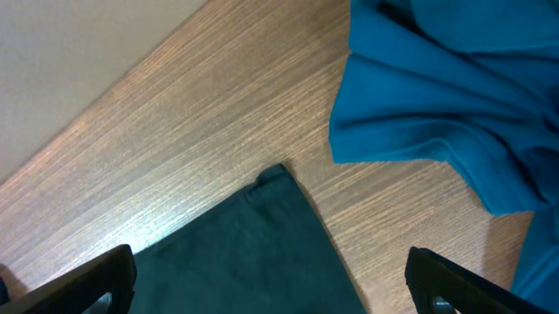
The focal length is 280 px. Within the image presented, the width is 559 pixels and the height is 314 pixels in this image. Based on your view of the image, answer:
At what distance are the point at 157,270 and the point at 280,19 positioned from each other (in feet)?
0.909

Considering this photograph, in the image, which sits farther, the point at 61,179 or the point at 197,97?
the point at 61,179

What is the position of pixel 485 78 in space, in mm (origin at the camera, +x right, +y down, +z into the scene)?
(149, -56, 201)

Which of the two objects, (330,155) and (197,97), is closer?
(330,155)

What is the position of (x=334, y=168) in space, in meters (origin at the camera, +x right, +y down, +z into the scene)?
(0.050, 0.011, 0.246)

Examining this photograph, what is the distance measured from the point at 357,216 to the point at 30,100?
0.332 m

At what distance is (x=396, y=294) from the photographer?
0.225 m

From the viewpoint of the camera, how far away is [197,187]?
280 mm

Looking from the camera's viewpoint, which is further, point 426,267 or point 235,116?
point 235,116

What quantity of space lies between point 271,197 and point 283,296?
0.286 ft

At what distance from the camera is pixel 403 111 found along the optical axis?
0.222 m

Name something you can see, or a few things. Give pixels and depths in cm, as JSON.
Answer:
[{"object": "bright blue shirt", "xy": [437, 87], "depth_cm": 21.2}]

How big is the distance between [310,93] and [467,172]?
14.0cm

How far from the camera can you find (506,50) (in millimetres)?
196

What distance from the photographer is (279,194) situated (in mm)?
257

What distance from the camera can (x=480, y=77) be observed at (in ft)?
0.661

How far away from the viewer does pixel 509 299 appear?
0.199ft

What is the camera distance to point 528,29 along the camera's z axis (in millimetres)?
183
